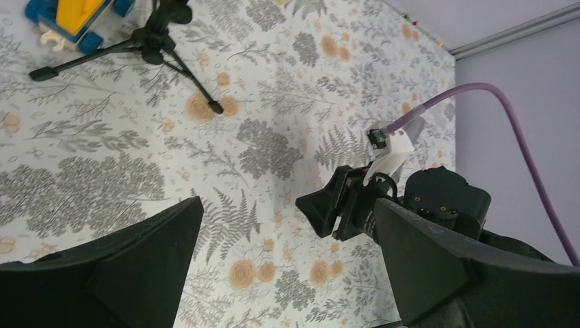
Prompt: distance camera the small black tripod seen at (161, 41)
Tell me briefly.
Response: The small black tripod seen at (161, 41) is at a depth of 0.308 meters.

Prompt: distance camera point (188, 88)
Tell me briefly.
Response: Point (188, 88) is at a depth of 0.388 meters.

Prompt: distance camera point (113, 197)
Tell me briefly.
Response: Point (113, 197) is at a depth of 0.328 meters.

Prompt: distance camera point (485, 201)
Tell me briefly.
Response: Point (485, 201) is at a depth of 0.249 meters.

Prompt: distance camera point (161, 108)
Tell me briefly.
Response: Point (161, 108) is at a depth of 0.367 meters.

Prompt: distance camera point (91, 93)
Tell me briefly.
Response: Point (91, 93) is at a depth of 0.323 meters.

